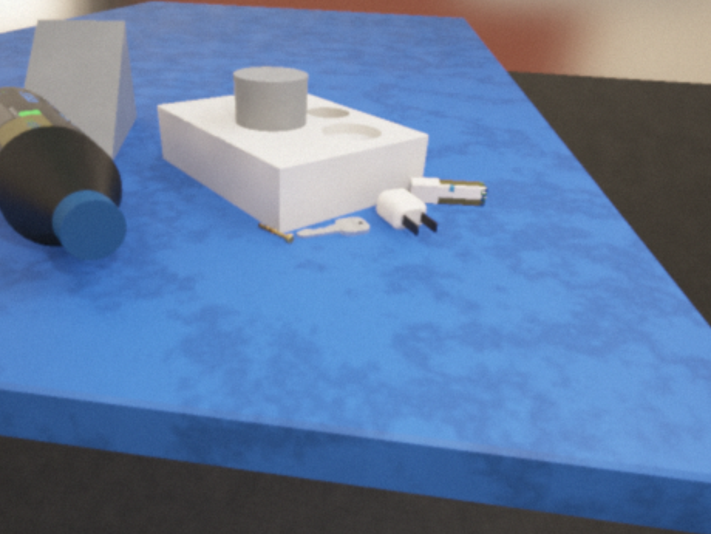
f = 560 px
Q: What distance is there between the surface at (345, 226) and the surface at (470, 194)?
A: 10 centimetres
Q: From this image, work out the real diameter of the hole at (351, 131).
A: 4 centimetres
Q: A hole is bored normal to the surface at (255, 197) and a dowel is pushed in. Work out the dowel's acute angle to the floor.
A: 0°
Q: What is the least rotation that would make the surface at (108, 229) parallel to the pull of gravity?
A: 0°
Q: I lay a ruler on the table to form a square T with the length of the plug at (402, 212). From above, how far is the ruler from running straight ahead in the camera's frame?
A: 64°
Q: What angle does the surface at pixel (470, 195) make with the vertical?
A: 1°
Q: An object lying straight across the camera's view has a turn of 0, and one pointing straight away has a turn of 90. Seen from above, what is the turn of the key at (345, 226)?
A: 26°
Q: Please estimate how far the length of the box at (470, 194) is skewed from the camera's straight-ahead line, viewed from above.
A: 88°
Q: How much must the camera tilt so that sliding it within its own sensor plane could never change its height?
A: 61°
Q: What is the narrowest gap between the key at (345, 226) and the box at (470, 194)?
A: 5 centimetres
